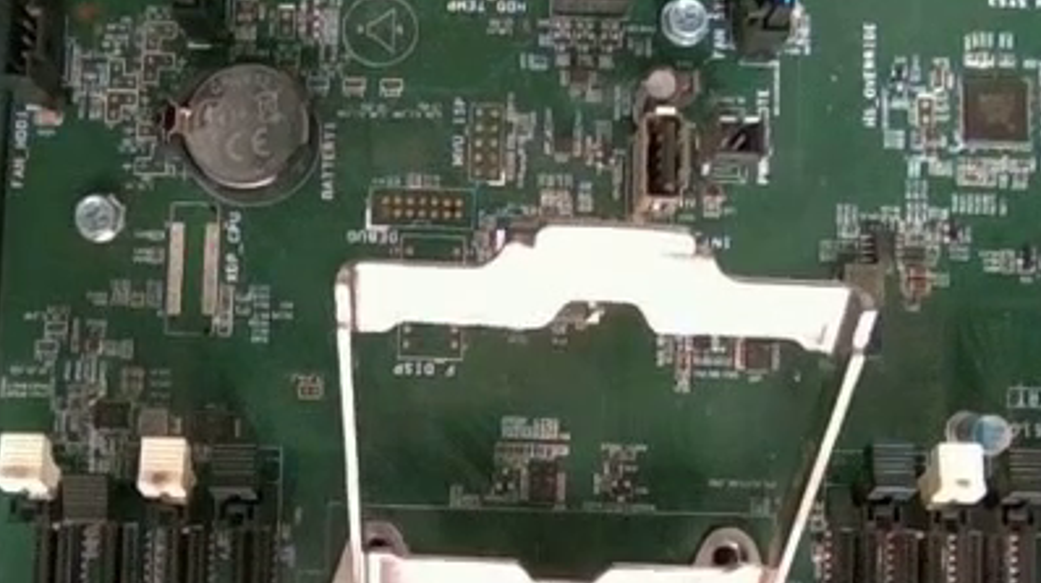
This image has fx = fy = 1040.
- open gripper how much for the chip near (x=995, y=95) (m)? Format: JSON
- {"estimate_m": 0.011}
